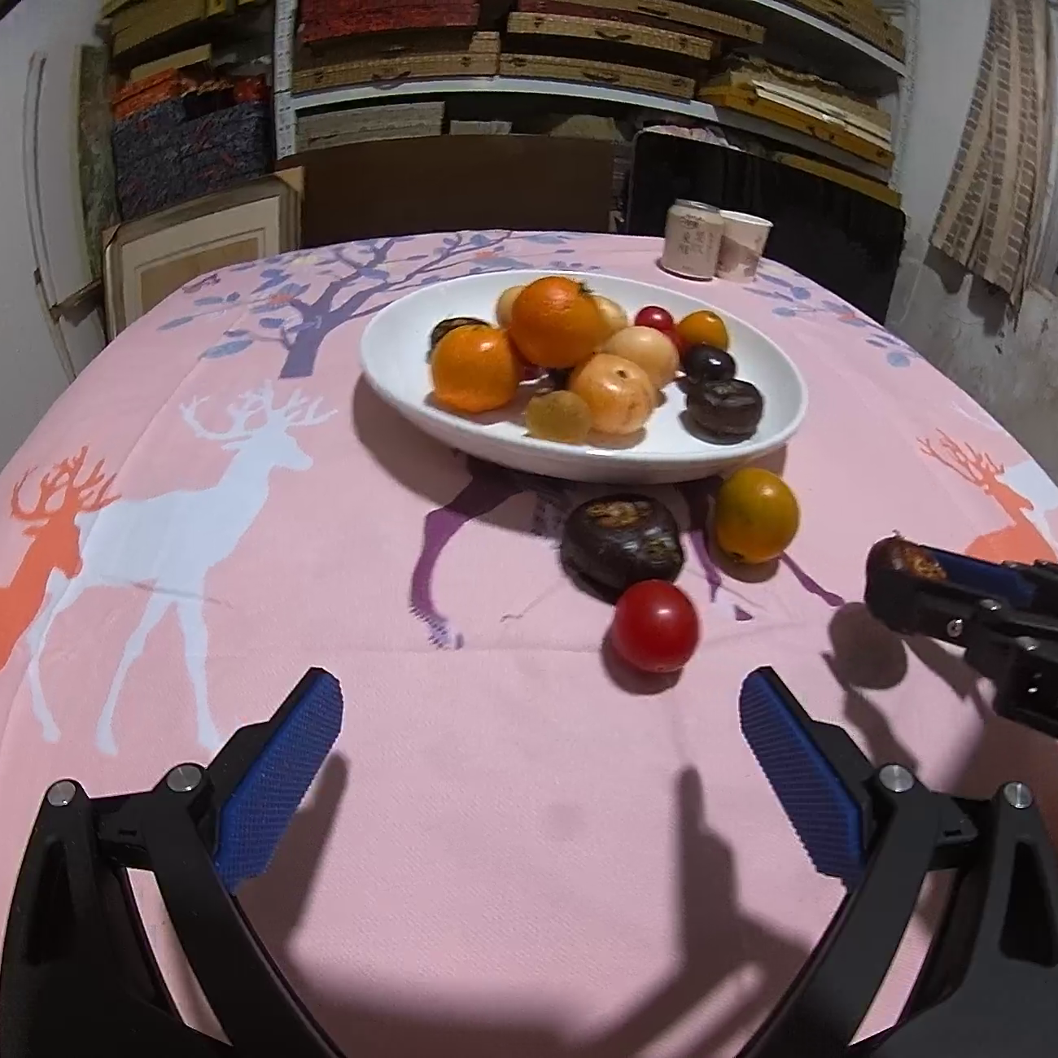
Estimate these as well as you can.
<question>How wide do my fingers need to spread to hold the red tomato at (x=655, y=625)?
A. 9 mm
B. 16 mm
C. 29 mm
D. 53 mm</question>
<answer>C</answer>
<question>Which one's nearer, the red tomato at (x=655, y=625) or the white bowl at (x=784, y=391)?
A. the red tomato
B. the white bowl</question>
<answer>A</answer>
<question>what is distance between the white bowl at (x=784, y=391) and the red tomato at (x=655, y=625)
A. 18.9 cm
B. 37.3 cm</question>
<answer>A</answer>
